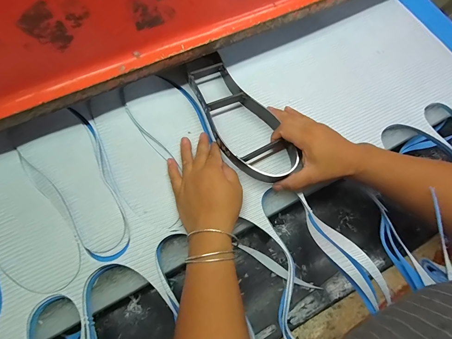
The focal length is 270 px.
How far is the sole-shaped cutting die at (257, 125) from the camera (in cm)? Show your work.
Opposite edges: (199, 67), (281, 179)
True size ≈ 21.4 cm
Size in the image = √((281 - 199)² + (179 - 67)²) = 139 px
Distance from the camera = focal length · true size / size in the image = 270 · 21.4 / 139 = 41.6 cm
